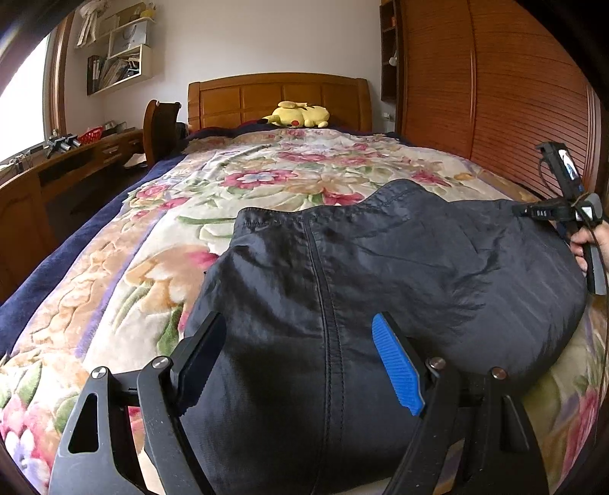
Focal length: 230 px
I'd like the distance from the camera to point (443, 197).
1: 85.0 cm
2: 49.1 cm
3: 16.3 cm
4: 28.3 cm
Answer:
2
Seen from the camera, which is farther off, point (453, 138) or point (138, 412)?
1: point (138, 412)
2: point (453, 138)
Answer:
2
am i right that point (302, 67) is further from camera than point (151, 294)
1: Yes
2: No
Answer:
1
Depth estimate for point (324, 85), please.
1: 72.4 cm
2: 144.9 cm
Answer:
2
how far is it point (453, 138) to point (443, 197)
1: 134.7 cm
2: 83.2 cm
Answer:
2
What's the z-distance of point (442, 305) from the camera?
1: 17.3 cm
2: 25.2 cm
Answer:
1
